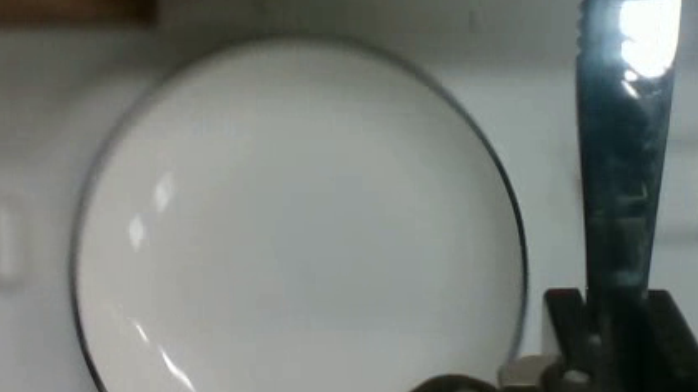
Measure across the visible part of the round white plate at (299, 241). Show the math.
True span ≈ 17.6 cm
Edge pixels: (85, 348), (489, 148)
Apparent span = sqrt((489 - 85)^2 + (348 - 148)^2) = 451 px
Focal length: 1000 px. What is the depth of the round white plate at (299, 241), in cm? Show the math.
Distance = focal length * true span / apparent span = 1000 * 17.6 / 451 = 39.0 cm
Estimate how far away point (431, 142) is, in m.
0.405
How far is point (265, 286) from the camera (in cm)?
40.9
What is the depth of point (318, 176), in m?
0.410
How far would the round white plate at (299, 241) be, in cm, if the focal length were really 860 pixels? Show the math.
Distance = focal length * true span / apparent span = 860 * 17.6 / 451 = 33.6 cm
